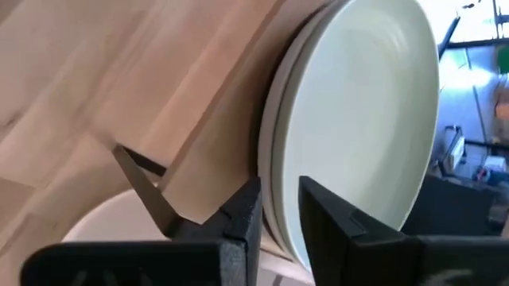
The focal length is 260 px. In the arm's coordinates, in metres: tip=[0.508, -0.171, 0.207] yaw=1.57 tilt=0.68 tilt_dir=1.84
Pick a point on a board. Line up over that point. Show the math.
Board: pixel (231, 126)
Where the gripper would land: (218, 160)
Offset right in the image ≈ 0.010 m
Offset up in the image ≈ 0.020 m
Image right, in the arm's axes = (cos(yaw), sin(yaw)) = (cos(1.57), sin(1.57)) = (0.001, 1.000)
Image up, in the arm's axes = (-sin(yaw), cos(yaw)) = (-1.000, 0.001)
Move = offset right × image right + offset up × image up = 0.010 × (0.001, 1.000) + 0.020 × (-1.000, 0.001) = (-0.020, 0.010) m
Goal = tip + move = (0.508, -0.171) + (-0.020, 0.010) = (0.488, -0.161) m
Distance to move = √((-0.020)² + 0.010²) = 0.022 m
Lined up before moving (within 0.02 m)? 0.022 ≥ 0.02, so no
